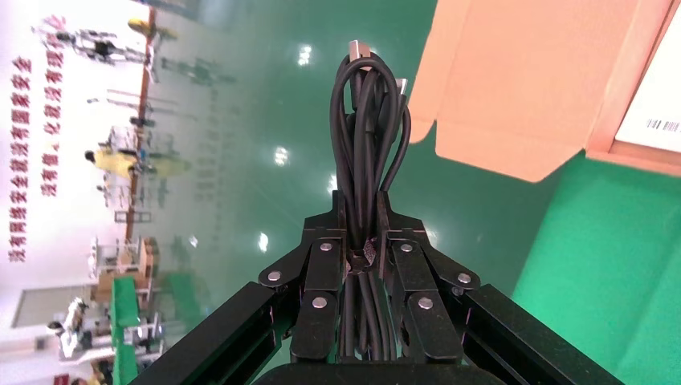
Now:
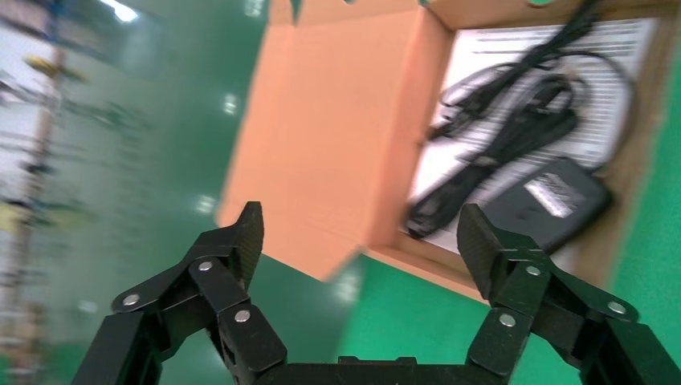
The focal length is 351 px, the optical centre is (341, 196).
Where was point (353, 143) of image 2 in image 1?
[573, 45]
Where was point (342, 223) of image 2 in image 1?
[555, 126]
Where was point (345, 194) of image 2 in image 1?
[561, 97]
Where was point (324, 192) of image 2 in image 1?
[530, 99]
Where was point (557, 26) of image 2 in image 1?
out of view
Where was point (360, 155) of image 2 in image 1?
[583, 56]
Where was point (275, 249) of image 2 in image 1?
[463, 159]
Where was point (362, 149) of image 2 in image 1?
[586, 50]
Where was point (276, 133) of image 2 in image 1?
[465, 47]
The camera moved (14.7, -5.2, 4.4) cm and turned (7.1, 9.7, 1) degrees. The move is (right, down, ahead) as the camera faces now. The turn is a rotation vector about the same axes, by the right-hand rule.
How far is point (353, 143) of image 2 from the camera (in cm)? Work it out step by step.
In image 1: (573, 45)
Lens distortion: small
Corrected for the turn = (573, 45) rotated by (-7.1, -9.7, -1) degrees = (486, 102)
Shift in x = 486 − 353 = 133 px
Pixels from centre = 486 − 341 = 145 px
Depth = (focal length × move right − pixels from centre × move ahead) / shift = (351 × 14.7 − 145 × 4.4) / 133 = (5159.7 − 638) / 133 = 4521.7 / 133 = 34.0 cm
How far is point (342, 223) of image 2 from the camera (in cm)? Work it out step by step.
In image 1: (555, 126)
Lens distortion: small
Corrected for the turn = (555, 126) rotated by (-7.1, -9.7, -1) degrees = (477, 171)
Shift in x = 477 − 342 = 135 px
Pixels from centre = 477 − 341 = 136 px
Depth = (focal length × move right − pixels from centre × move ahead) / shift = (351 × 14.7 − 136 × 4.4) / 135 = (5159.7 − 598.4) / 135 = 4561.3 / 135 = 33.8 cm
